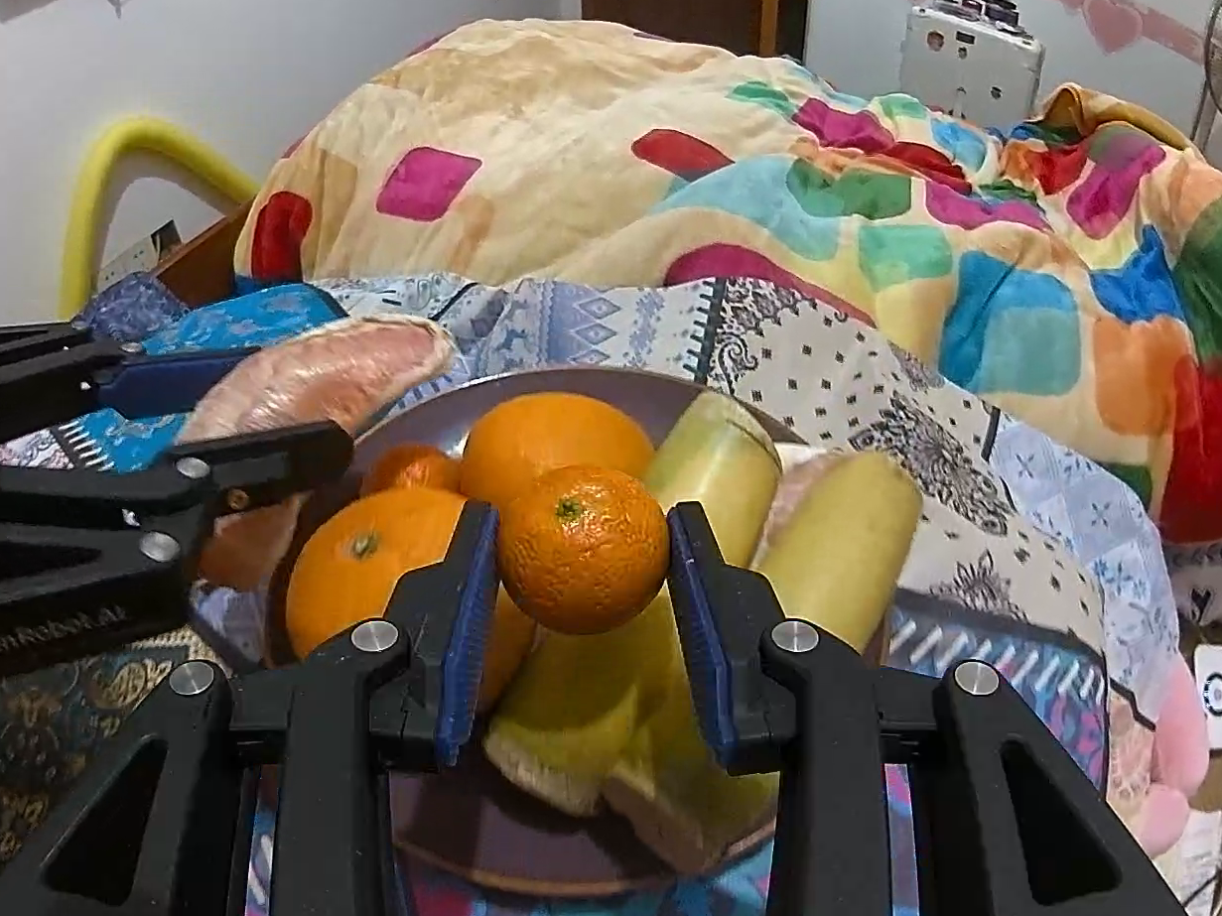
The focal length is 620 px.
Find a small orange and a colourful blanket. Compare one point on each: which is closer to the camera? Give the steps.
Small orange: pixel (581, 550), depth ≈ 10.2 cm
Colourful blanket: pixel (1077, 268), depth ≈ 40.2 cm
Compare the depths: 10.2 < 40.2
Closer: small orange
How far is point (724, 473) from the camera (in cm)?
15.3
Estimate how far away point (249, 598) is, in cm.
18.9
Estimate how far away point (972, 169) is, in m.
0.679
